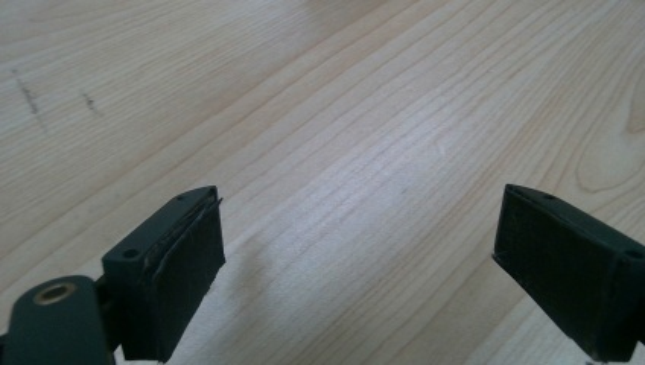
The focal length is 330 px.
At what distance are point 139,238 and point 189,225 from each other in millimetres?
12

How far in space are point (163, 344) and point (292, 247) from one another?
68 mm

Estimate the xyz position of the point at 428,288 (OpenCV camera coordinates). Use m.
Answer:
(0.040, 0.040, 0.126)

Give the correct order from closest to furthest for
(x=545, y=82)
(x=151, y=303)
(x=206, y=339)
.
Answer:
1. (x=151, y=303)
2. (x=206, y=339)
3. (x=545, y=82)

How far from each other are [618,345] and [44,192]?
18.7 cm

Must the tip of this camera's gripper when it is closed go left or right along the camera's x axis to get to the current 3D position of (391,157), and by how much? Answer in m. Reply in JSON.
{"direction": "right", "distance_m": 0.021}

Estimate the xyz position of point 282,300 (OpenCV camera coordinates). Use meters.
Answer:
(-0.015, 0.044, 0.123)

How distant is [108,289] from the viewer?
0.062 meters

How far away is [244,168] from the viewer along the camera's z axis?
141 mm

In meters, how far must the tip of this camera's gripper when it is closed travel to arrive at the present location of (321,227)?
0.025

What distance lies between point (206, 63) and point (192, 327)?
0.119 m

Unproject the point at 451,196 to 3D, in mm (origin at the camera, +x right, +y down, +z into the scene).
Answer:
(54, 6, 140)

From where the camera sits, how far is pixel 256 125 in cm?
14.9

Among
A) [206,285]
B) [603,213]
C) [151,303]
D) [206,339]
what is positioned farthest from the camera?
[603,213]

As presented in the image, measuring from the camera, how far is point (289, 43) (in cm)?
16.6

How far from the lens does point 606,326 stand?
0.203ft

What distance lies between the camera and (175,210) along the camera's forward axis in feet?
0.260

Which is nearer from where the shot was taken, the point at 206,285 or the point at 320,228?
the point at 206,285

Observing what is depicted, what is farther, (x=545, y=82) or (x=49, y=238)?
(x=545, y=82)

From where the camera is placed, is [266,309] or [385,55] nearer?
[266,309]

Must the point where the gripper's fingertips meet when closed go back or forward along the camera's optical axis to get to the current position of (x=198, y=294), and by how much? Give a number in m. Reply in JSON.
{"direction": "back", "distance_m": 0.031}

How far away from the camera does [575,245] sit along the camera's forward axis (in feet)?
0.222

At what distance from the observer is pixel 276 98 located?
15.5 centimetres

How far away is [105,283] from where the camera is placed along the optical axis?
62 mm

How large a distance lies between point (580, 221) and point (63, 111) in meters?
0.194

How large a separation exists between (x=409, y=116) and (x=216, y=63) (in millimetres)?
96

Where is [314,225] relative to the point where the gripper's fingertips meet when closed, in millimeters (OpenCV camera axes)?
(-13, 10, 20)
